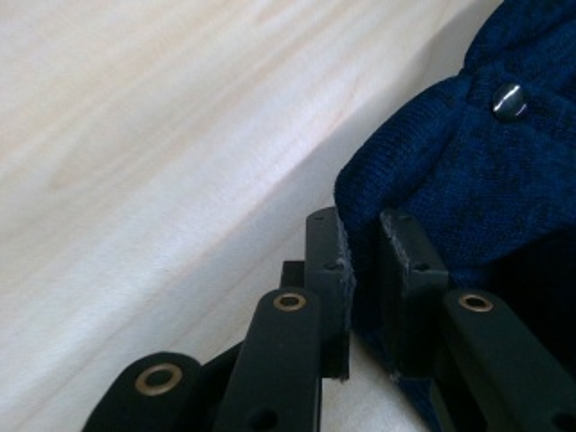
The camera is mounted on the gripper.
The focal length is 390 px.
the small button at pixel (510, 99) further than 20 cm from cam No
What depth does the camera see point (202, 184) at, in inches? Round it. 6
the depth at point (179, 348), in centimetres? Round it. 12
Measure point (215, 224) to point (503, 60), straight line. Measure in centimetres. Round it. 11
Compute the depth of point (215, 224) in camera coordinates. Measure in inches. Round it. 5
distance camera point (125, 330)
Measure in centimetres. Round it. 12
